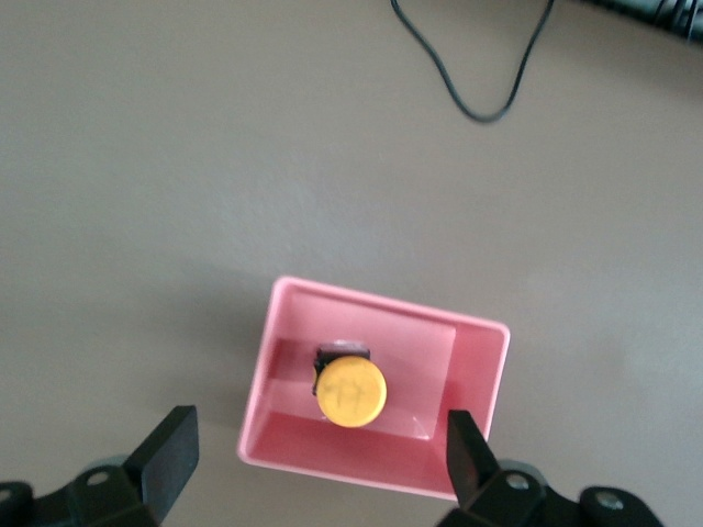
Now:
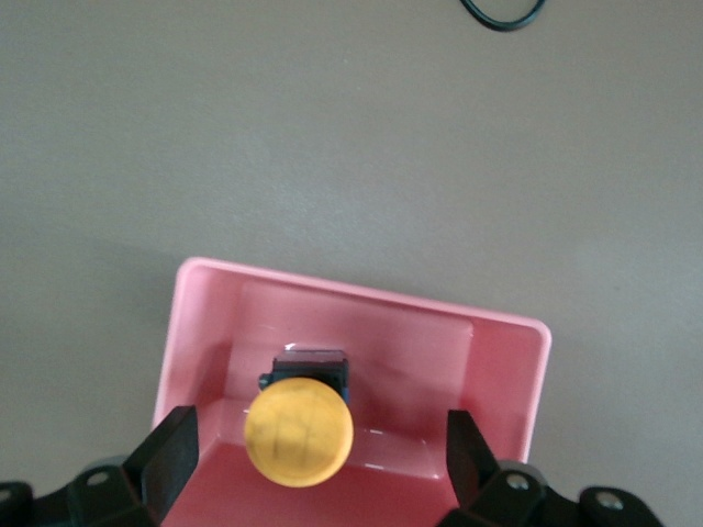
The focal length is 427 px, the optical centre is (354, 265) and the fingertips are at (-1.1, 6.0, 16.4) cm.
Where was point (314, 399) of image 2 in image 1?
[363, 369]
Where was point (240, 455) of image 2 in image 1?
[286, 419]
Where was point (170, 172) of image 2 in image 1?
[240, 210]
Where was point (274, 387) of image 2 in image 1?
[337, 362]
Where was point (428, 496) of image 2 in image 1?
[422, 450]
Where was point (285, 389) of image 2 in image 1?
[344, 363]
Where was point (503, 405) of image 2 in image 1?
[475, 387]
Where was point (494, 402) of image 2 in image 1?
[469, 384]
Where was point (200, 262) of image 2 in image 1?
[287, 280]
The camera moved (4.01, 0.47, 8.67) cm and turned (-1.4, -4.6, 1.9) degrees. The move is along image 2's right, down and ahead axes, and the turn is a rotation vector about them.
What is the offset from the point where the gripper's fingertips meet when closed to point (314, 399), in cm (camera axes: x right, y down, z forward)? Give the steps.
Match in image 1: (363, 369)
Lens distortion: small
Without the rotation = (363, 369) rotated by (1.4, 4.6, -1.9) degrees = (401, 358)
Shift in x = 401 − 314 = 87 px
Pixels from centre = 401 − 354 = 47 px
Depth = (focal length × move right − pixels from centre × move ahead) / shift = (427 × 4.01 − 47 × 8.67) / 87 = (1712.27 − 407.49) / 87 = 1304.78 / 87 = 15.0 cm
Right of the camera = (x − centre x) × depth / focal length = (314 − 354) × 15.0 / 427 = -1.4 cm
Down from the camera = (y − centre y) × depth / focal length = (399 − 265) × 15.0 / 427 = 4.7 cm
From the fingertips = (right, down, depth) − fingertips = (-1.4, 4.7, 15.0) − (-1.1, 6.0, 16.4) = (-0.3, -1.3, -1.4) cm
Would the fingertips close on that exact spot? maybe
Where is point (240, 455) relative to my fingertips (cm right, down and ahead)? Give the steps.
Match in image 1: (286, 419)
Lens distortion: small
Without the rotation = (286, 419) rotated by (1.4, 4.6, -1.9) degrees = (326, 408)
Shift in x = 326 − 240 = 86 px
Pixels from centre = 326 − 354 = -28 px
Depth = (focal length × move right − pixels from centre × move ahead) / shift = (427 × 4.01 − (-28) × 8.67) / 86 = (1712.27 − (-242.76)) / 86 = 1955.03 / 86 = 22.7 cm
Right of the camera = (x − centre x) × depth / focal length = (240 − 354) × 22.7 / 427 = -6.1 cm
Down from the camera = (y − centre y) × depth / focal length = (455 − 265) × 22.7 / 427 = 10.1 cm
From the fingertips = (right, down, depth) − fingertips = (-6.1, 10.1, 22.7) − (-1.1, 6.0, 16.4) = (-5.0, 4.1, 6.3) cm
Would the fingertips close on that exact spot? no
